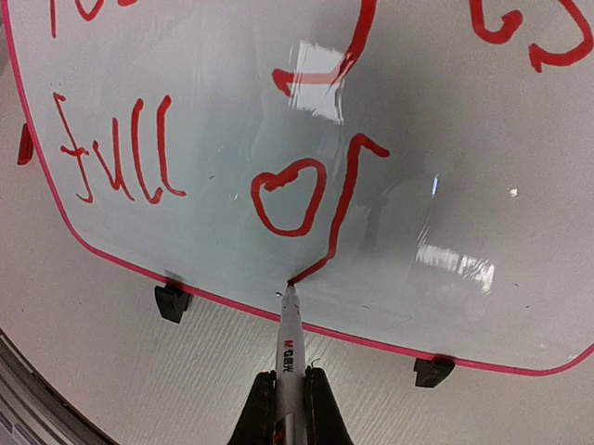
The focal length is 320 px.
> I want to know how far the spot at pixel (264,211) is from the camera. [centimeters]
12.9
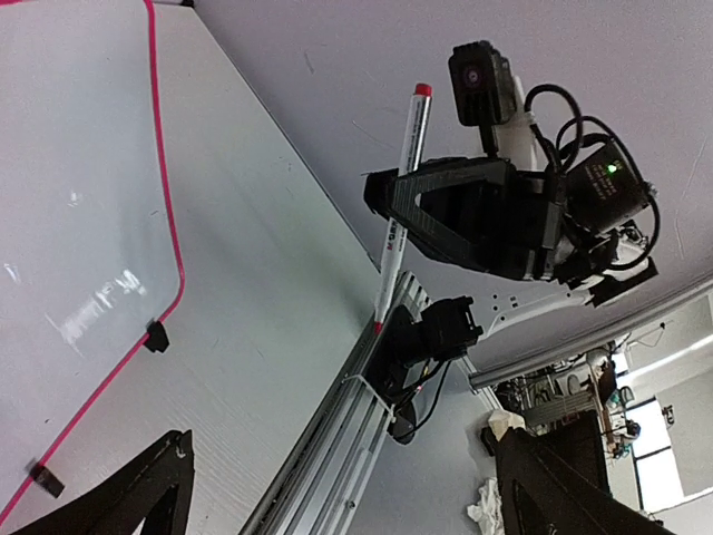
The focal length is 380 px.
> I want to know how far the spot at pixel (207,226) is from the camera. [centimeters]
44.3
